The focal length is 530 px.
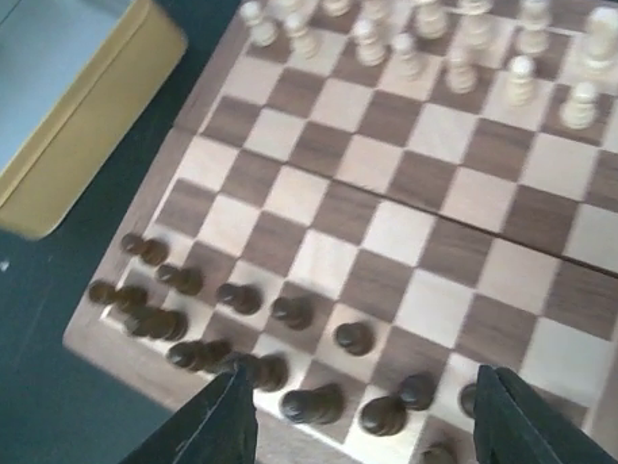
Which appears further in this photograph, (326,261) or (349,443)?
(326,261)

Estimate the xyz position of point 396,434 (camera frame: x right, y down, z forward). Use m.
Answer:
(0.040, 0.092, 0.240)

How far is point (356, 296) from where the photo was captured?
26.4 centimetres

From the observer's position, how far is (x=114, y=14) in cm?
41.8

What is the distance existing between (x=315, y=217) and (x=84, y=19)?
0.285 meters

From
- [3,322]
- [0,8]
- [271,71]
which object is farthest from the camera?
[0,8]

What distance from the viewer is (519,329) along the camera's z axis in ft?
0.768

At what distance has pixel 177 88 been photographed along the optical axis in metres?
0.377

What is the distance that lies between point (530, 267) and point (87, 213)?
286 mm

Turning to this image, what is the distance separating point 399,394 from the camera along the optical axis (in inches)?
8.74

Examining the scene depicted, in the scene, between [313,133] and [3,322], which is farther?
[3,322]

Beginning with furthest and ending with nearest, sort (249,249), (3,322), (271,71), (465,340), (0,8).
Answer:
1. (0,8)
2. (3,322)
3. (271,71)
4. (249,249)
5. (465,340)

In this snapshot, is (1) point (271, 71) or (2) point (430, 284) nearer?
(2) point (430, 284)

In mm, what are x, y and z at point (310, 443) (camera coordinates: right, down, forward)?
(1, 99, 252)

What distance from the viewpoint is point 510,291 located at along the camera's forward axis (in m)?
0.240

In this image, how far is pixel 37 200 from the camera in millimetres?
350

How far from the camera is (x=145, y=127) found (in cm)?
37.5

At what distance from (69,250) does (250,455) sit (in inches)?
12.20

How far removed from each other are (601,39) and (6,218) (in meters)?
0.351

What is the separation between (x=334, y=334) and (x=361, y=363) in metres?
0.028

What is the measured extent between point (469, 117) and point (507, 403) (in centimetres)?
22.2

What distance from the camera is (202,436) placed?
69 mm

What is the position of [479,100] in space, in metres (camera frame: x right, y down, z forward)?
(0.091, -0.070, 0.273)
